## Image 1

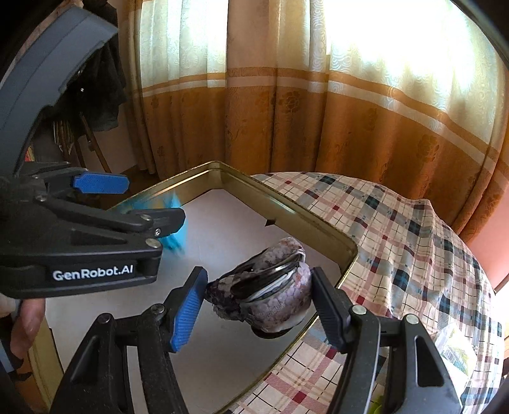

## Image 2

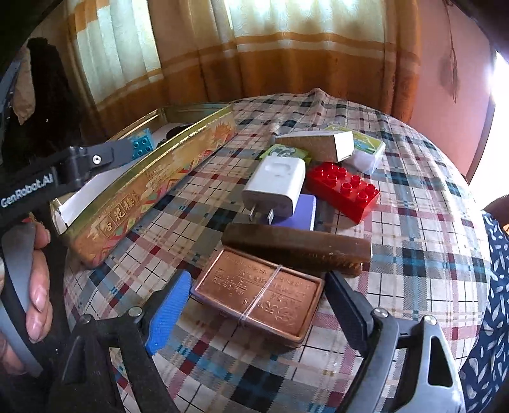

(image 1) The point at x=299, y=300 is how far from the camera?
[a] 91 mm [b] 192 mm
[a] 91 mm
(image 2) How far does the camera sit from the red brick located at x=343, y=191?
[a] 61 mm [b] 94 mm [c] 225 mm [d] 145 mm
[d] 145 mm
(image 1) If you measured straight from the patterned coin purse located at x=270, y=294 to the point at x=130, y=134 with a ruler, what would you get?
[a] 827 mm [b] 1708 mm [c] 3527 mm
[b] 1708 mm
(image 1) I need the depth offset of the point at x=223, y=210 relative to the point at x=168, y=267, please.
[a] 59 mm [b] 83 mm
[a] 59 mm
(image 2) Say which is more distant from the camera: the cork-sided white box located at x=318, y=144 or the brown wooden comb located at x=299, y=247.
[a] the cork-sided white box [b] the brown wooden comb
[a] the cork-sided white box
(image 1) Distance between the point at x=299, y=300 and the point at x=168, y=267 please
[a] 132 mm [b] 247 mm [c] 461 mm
[a] 132 mm
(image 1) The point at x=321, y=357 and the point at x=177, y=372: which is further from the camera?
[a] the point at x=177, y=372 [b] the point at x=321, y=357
[b] the point at x=321, y=357
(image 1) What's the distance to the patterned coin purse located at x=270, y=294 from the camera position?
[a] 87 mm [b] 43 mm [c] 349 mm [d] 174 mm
[a] 87 mm
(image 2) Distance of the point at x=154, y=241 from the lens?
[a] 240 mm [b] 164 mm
[b] 164 mm
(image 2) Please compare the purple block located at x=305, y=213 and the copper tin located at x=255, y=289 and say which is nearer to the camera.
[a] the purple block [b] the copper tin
[b] the copper tin
